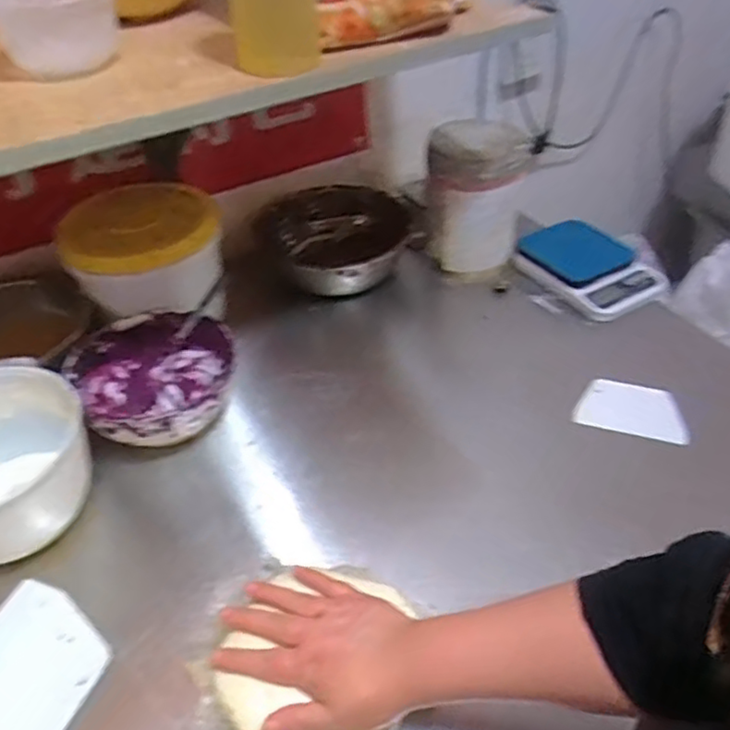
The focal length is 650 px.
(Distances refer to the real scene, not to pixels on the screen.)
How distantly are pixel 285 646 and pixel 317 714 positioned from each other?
0.056m

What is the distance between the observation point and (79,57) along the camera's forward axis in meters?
0.577

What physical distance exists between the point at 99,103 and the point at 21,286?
1.259 ft

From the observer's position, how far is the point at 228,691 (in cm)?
49.6

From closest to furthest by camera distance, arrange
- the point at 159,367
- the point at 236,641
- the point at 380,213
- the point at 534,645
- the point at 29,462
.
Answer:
the point at 534,645 → the point at 236,641 → the point at 29,462 → the point at 159,367 → the point at 380,213

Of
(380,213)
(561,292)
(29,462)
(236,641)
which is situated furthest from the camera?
(380,213)

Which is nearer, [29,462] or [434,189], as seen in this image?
[29,462]

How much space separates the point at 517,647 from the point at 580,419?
1.261 feet

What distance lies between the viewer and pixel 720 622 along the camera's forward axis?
0.331 m

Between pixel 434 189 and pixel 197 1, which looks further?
pixel 434 189

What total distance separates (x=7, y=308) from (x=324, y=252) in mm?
462

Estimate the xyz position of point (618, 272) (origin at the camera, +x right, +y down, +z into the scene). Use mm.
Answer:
(360, -132, 924)

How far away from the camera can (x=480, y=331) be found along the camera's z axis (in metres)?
0.961

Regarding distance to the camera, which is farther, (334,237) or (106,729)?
(334,237)

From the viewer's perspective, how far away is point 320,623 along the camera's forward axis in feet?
1.630

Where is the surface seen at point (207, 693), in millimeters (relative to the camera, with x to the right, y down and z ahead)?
(-124, 258, 513)

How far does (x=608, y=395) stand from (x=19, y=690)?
2.159 ft

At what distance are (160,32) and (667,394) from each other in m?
0.672

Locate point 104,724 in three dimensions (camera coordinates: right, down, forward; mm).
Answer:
(-211, 292, 530)

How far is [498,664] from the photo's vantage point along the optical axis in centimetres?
42.5

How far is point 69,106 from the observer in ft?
1.733

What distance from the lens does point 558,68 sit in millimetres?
1284

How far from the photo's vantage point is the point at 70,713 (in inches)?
20.95
